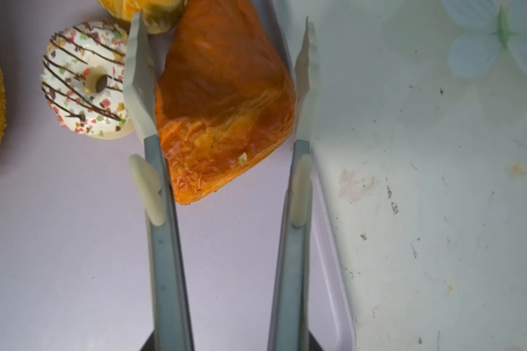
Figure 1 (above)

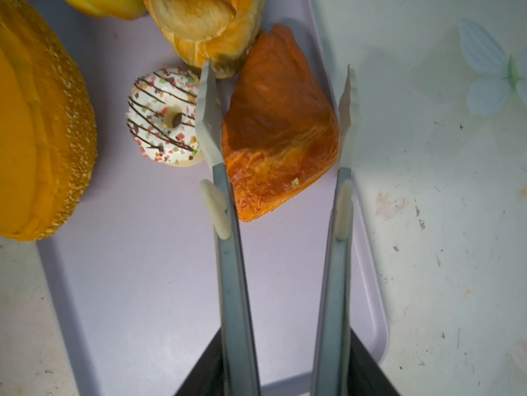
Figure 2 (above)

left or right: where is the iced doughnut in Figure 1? left
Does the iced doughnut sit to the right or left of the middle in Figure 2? left
